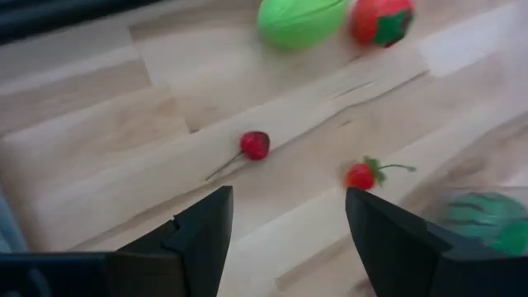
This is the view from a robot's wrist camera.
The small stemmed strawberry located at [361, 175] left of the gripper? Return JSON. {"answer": false}
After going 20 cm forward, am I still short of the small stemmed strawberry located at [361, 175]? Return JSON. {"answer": false}
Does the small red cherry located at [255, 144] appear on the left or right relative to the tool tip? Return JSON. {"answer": "left"}
